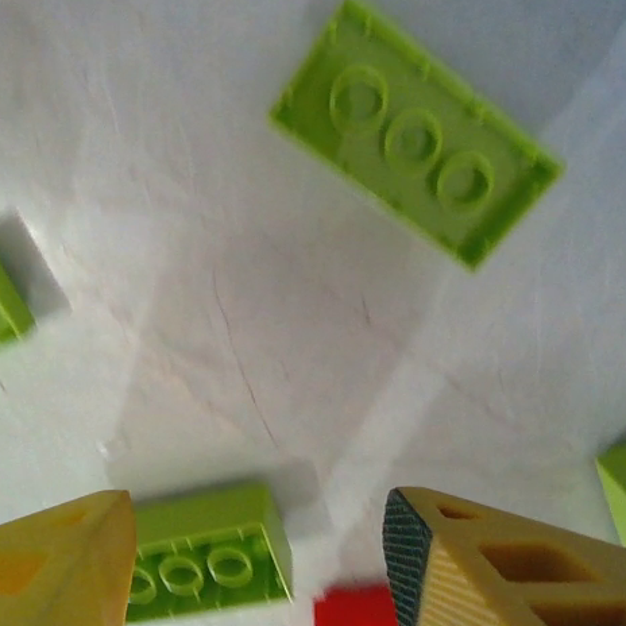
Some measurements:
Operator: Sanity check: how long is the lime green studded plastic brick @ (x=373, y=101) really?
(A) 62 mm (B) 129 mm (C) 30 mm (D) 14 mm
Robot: (A) 62 mm
